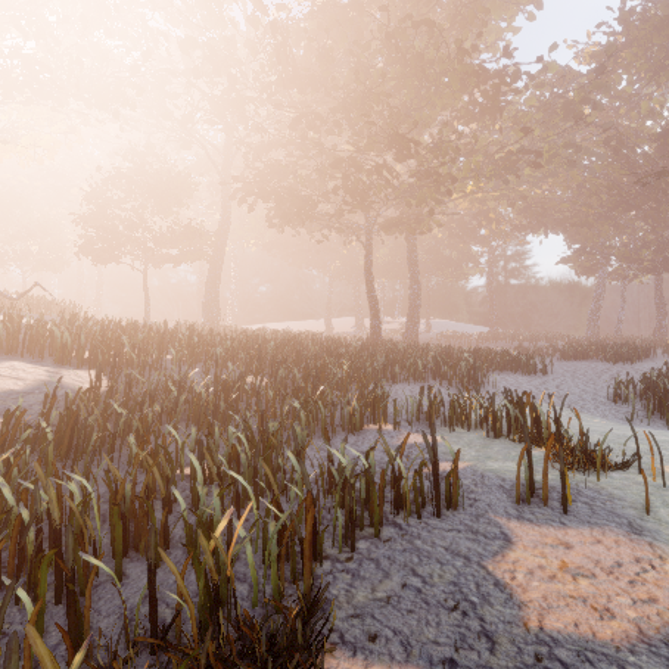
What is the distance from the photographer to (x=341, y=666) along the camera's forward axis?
3686 millimetres

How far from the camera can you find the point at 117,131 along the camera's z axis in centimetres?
5281

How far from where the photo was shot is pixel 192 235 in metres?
33.9

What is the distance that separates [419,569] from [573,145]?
4021 cm

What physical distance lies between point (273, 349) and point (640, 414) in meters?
14.2

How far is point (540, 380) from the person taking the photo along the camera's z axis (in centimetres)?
2419

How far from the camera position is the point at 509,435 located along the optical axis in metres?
11.4

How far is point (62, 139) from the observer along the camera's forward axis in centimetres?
4907

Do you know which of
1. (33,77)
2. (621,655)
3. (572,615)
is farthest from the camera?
(33,77)

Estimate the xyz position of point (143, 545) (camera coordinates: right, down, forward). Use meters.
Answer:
(-2.30, 2.55, 5.57)

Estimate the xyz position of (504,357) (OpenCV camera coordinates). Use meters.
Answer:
(9.80, 1.33, 27.66)

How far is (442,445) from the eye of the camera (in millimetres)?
10703

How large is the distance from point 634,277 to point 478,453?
53.0 m

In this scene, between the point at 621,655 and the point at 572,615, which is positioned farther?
the point at 572,615

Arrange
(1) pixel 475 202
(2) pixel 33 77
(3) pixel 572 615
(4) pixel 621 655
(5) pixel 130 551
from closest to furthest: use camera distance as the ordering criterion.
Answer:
(4) pixel 621 655
(3) pixel 572 615
(5) pixel 130 551
(2) pixel 33 77
(1) pixel 475 202

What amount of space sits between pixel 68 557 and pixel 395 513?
4.35m

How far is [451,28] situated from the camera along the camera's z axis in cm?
3892

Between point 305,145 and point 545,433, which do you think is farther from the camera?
point 305,145

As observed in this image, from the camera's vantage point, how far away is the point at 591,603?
4.50 m

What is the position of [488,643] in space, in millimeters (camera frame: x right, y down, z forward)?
(1274, 2569, 3946)

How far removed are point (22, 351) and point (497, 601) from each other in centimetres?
1469

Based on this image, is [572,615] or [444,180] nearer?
[572,615]

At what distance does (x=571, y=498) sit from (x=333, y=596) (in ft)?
13.6
